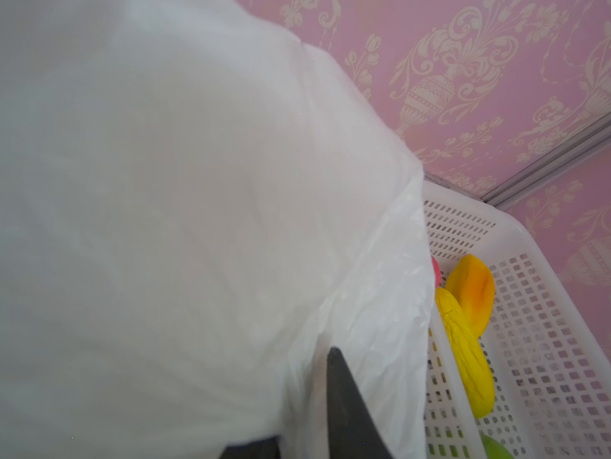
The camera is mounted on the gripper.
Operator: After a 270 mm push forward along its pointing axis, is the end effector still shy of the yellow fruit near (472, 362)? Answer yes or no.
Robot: no
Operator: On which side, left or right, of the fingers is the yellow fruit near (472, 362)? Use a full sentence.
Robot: Relative to the gripper, the yellow fruit near (472, 362) is on the right.
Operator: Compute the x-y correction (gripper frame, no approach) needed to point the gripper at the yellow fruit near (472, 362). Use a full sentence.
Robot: The in-plane displacement from the gripper axis to the yellow fruit near (472, 362) amounts to 180 mm right and 181 mm down.
